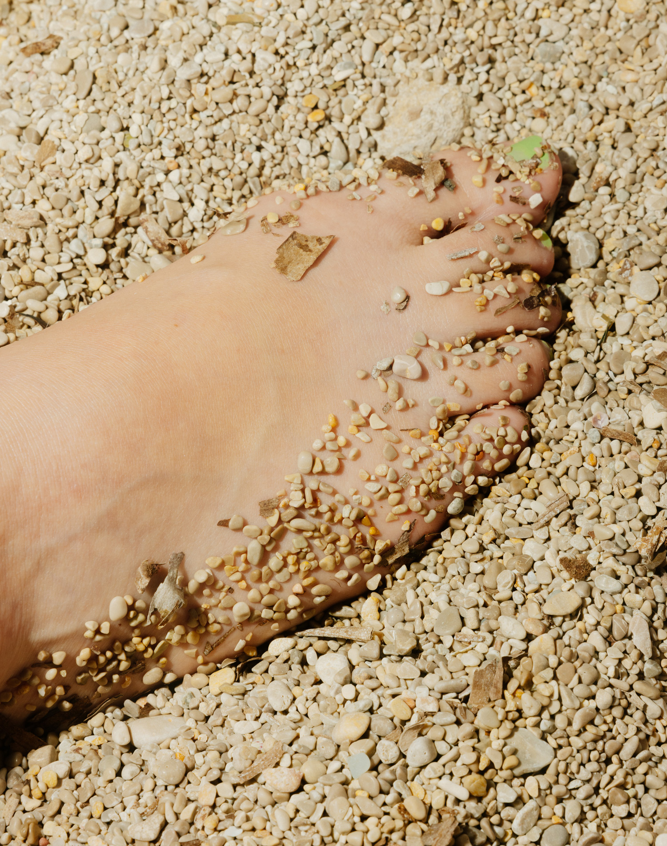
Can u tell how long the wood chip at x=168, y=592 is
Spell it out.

Two centimetres

